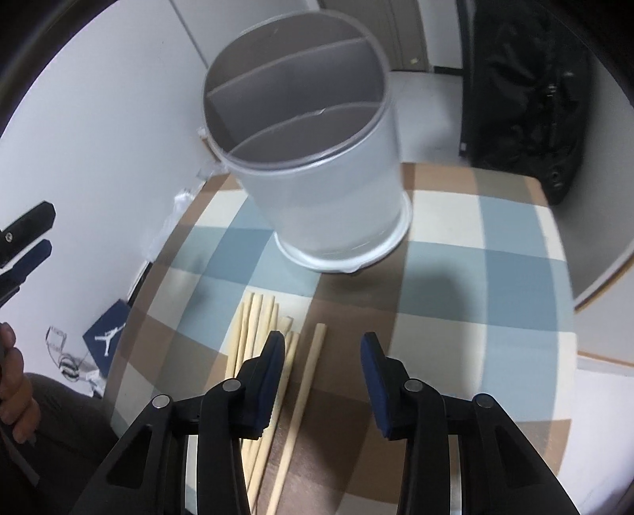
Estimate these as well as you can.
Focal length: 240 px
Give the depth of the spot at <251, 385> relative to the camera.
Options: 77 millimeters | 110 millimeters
77 millimeters
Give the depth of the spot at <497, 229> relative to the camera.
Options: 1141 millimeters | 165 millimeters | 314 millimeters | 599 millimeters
165 millimeters
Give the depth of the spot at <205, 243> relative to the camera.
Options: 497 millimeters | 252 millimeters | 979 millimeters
252 millimeters
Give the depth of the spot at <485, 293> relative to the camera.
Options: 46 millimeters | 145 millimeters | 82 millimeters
145 millimeters
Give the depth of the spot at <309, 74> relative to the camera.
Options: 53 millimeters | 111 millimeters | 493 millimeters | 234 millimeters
111 millimeters
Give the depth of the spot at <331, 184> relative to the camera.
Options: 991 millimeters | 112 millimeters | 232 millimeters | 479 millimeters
112 millimeters
